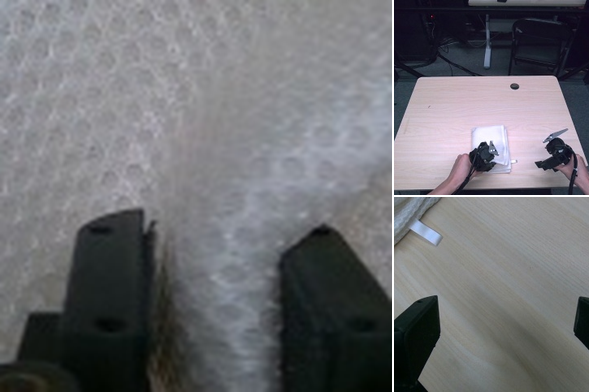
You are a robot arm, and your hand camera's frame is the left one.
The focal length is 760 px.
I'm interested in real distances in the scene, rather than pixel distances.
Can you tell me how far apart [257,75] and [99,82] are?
0.025 meters

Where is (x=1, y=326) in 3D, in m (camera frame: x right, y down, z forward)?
(-0.029, 0.020, 0.111)

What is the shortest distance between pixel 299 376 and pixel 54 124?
0.056 metres

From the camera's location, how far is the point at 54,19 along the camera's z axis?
12.1cm

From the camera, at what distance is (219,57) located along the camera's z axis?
4.68 inches

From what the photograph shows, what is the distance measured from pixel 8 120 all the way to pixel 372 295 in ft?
0.205

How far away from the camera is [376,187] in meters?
0.115

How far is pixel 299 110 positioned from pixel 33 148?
0.041 m

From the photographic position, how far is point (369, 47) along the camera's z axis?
0.106m

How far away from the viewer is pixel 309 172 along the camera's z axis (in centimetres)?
9.9

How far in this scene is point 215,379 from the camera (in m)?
0.096

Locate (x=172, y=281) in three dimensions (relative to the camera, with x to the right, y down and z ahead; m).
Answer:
(-0.003, 0.012, 0.102)

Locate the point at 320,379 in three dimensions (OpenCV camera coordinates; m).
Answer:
(0.013, 0.019, 0.079)

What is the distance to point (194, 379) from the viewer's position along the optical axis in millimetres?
98

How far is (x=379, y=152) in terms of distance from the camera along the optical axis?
0.335ft

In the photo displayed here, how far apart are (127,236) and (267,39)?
0.038 metres

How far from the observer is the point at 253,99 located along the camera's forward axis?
0.108m
